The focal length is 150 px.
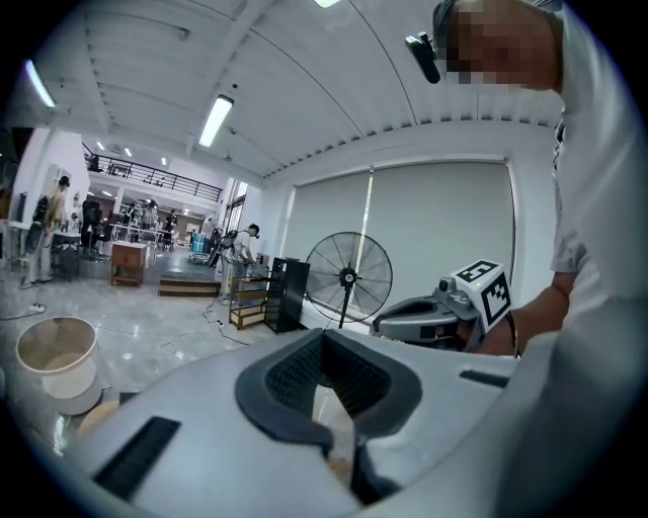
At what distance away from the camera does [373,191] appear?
202.8cm

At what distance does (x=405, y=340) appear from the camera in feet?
0.575

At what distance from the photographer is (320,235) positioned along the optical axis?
254.0 cm

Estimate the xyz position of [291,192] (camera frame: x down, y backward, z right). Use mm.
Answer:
(-1320, -3174, -665)

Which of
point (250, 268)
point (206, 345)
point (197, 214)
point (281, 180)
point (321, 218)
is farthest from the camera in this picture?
point (197, 214)

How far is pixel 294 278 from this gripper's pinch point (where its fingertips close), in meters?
2.022

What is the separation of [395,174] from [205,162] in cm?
366.7

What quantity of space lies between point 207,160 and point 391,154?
355.2cm

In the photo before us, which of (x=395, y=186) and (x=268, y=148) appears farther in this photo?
(x=268, y=148)

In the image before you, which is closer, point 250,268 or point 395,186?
point 395,186

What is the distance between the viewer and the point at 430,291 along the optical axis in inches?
55.64

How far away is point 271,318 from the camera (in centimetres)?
208.7

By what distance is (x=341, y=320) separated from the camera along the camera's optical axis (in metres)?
1.385

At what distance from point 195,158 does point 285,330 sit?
12.359 feet

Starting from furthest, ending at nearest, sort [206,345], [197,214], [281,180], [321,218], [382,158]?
1. [197,214]
2. [281,180]
3. [321,218]
4. [382,158]
5. [206,345]

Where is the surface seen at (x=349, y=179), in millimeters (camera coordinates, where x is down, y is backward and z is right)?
(-1194, -2317, 456)

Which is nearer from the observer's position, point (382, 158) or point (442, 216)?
point (442, 216)

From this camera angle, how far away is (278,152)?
2.510m

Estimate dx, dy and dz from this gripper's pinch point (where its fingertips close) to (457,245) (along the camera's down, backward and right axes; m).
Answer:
(-0.135, -1.191, 1.419)

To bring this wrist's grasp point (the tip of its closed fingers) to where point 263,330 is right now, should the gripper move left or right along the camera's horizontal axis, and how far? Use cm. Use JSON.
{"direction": "left", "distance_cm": 84.0}

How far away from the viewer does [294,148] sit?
7.760ft

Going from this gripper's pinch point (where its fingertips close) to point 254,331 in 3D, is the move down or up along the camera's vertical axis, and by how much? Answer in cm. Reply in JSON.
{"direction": "down", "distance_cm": 103.9}

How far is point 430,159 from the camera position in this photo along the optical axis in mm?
1460

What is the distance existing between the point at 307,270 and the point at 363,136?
2138 millimetres

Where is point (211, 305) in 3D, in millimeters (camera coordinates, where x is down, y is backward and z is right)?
(920, -2281, -1948)

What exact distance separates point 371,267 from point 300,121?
2.119 metres

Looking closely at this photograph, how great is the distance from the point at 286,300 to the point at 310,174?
2.269m
